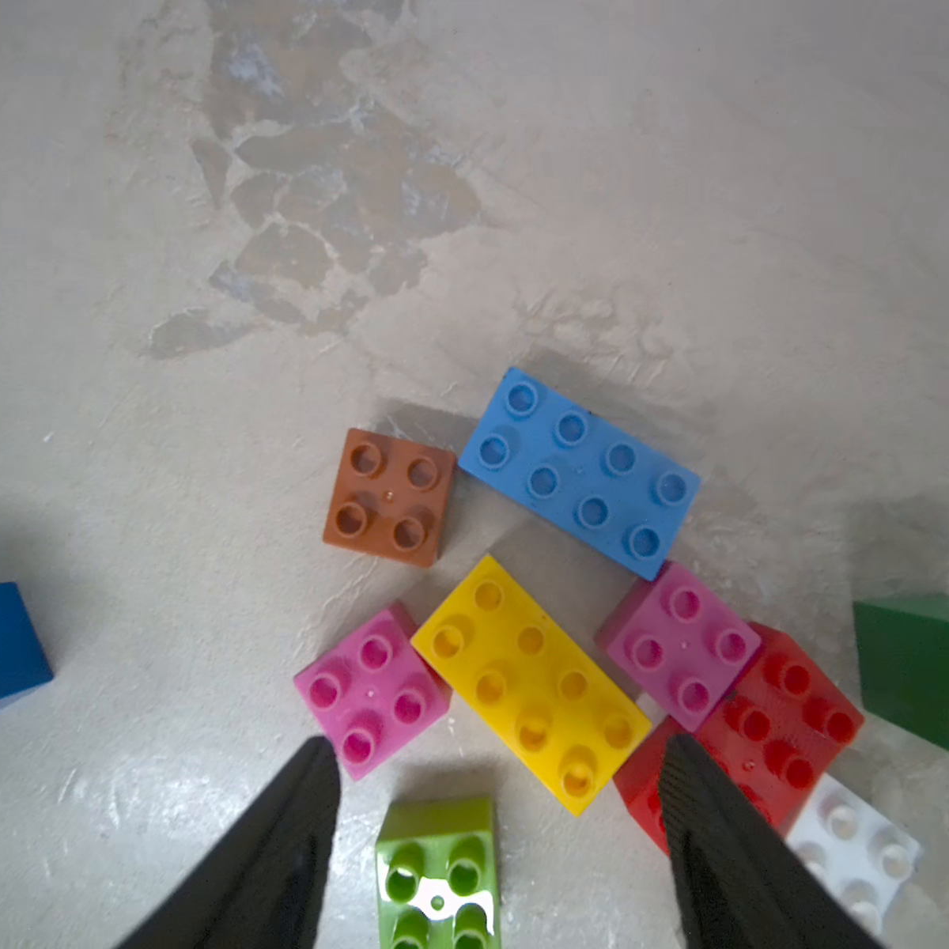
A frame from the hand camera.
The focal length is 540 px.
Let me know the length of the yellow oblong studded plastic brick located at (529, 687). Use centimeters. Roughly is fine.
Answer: Approx. 6 centimeters.
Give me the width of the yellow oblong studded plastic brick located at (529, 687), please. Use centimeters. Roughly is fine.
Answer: Approx. 3 centimeters.
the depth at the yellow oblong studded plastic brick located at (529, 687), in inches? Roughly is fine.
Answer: Approx. 6 inches.
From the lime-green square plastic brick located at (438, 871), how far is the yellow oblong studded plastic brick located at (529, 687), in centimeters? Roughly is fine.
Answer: Approx. 5 centimeters.
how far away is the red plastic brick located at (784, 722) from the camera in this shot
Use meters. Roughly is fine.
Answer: Approx. 0.15 meters.
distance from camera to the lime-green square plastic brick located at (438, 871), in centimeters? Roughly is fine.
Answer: Approx. 14 centimeters.
